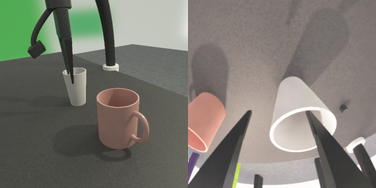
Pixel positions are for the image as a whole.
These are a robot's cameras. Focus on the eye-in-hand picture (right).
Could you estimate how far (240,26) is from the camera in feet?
0.465

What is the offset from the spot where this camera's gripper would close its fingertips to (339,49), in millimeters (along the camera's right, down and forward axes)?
(114, -105, 57)

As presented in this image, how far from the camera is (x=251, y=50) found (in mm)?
164

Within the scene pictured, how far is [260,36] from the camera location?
0.154m

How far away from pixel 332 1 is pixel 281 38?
0.415 ft

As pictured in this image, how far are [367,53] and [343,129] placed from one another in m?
0.238

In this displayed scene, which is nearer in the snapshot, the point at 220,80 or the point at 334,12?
the point at 334,12

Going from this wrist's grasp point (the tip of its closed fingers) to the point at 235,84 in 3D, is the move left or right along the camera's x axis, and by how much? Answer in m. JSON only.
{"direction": "left", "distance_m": 0.090}

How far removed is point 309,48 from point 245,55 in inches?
4.48

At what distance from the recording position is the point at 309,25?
147 mm

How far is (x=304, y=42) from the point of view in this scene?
162mm

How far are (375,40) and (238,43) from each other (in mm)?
300

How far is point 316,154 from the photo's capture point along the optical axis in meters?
0.343

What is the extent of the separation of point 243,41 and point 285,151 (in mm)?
342

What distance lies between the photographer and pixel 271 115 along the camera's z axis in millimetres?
234

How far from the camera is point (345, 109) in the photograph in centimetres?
21.4

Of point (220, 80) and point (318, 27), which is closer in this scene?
point (318, 27)

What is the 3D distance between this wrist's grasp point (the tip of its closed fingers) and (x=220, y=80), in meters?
0.155

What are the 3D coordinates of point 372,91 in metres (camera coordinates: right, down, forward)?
(0.260, -0.008, 0.216)

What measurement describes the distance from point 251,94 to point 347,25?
0.245 meters

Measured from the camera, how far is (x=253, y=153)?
319 mm

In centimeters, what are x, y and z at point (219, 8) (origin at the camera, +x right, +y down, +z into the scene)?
(-11.4, -15.6, 11.9)

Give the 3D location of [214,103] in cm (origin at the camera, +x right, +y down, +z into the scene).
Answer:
(-14.6, 2.0, 19.0)
